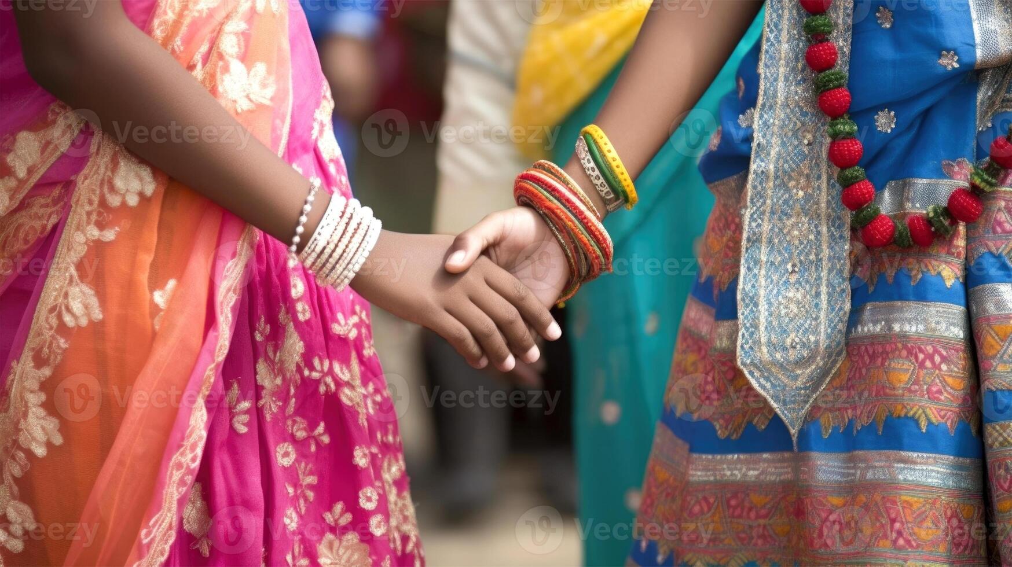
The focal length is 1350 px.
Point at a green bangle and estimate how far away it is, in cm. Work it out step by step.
Location: (605, 168)
Edges: (583, 135), (626, 202)
Span in the image = sqrt((626 - 583)**2 + (202 - 135)**2) = 80 px
Actual span ~ 5.3 cm
Distance = focal length * actual span / span in the image = 1350 * 5.3 / 80 = 89.4 cm
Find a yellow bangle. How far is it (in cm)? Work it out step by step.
Location: (612, 161)
Edges: (590, 124), (635, 202)
Span in the image = sqrt((635 - 590)**2 + (202 - 124)**2) = 90 px
Actual span ~ 6.0 cm
Distance = focal length * actual span / span in the image = 1350 * 6.0 / 90 = 90.0 cm
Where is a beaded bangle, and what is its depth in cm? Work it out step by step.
Location: (567, 221)
Edges: (534, 164), (598, 275)
Span in the image = sqrt((598 - 534)**2 + (275 - 164)**2) = 128 px
Actual span ~ 8.4 cm
Distance = focal length * actual span / span in the image = 1350 * 8.4 / 128 = 88.6 cm
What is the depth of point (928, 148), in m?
0.799
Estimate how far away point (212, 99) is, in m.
0.775
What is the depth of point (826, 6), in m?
0.830
